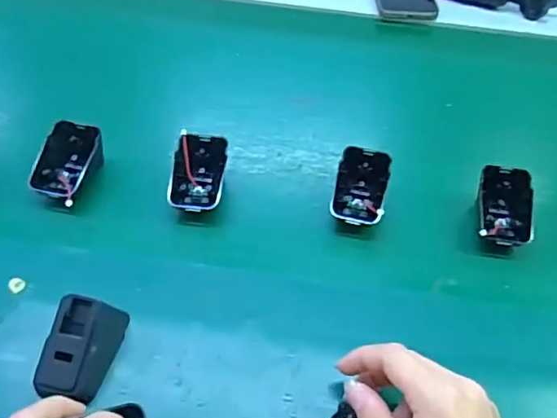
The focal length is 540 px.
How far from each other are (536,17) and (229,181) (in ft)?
1.615

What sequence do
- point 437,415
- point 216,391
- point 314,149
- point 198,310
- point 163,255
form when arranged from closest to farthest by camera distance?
point 437,415 → point 216,391 → point 198,310 → point 163,255 → point 314,149

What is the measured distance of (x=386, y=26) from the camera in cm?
70.6

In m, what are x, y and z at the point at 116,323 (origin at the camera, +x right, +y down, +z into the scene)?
(-0.113, 0.081, 0.390)

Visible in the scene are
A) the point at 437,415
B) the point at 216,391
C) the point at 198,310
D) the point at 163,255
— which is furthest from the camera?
the point at 163,255

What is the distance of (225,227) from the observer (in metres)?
0.473

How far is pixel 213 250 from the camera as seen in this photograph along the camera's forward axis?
0.459m

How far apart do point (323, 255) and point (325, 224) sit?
0.105 feet

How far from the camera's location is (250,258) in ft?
1.477

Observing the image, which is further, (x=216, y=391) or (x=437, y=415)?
(x=216, y=391)

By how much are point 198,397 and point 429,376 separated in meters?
0.159

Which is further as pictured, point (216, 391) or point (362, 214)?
point (362, 214)

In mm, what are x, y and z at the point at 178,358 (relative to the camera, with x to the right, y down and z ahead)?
(-70, 105, 387)

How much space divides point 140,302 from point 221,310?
0.207ft

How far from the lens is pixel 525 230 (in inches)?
17.49

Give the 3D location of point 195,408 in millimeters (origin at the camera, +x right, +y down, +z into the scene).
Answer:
(-55, 133, 366)

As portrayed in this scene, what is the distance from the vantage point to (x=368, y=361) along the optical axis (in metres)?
0.333

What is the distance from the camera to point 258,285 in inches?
16.93

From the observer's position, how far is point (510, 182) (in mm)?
457

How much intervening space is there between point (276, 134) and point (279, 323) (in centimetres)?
21.2

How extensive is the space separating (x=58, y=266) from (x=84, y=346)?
0.105 m

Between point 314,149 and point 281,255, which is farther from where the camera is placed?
point 314,149

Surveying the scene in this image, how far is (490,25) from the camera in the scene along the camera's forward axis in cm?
68.2
